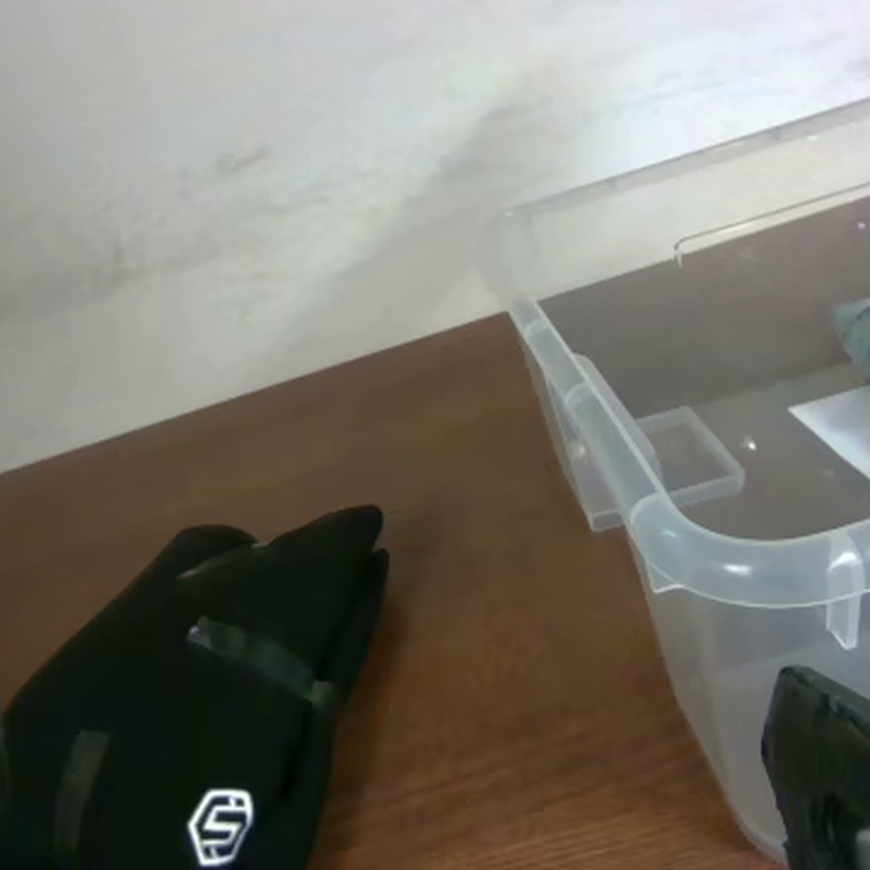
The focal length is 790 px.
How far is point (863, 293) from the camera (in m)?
0.402
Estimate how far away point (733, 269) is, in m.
0.389
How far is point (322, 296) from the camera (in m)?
0.603
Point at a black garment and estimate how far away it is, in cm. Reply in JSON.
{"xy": [172, 716], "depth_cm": 27.2}
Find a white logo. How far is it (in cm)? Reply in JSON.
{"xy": [225, 810], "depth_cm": 24.8}
